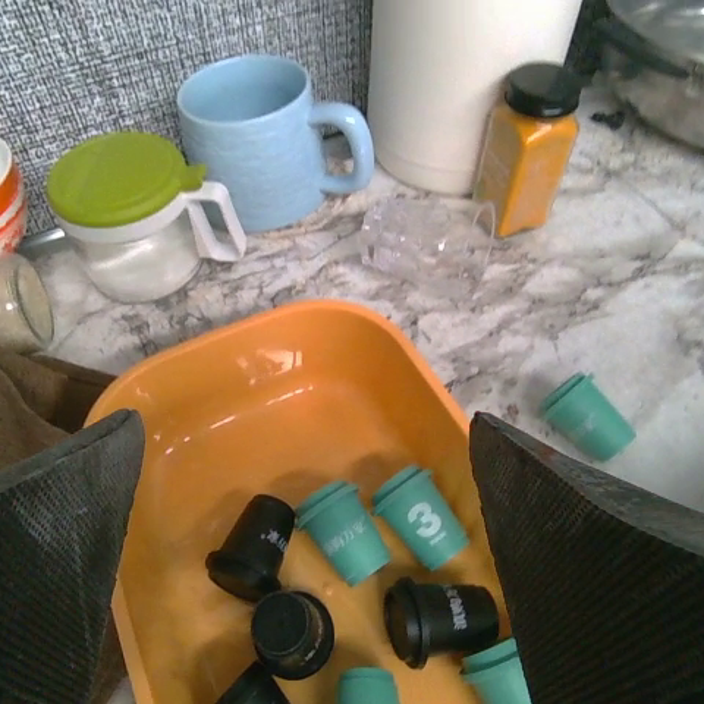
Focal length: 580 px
Q: Within 5 centimeters, is the end effector aimed at the blue mug?
A: No
Q: How far ahead of the fingertips is the blue mug, measured along the gripper's pointing direction in centimeters?
A: ~25.2 centimeters
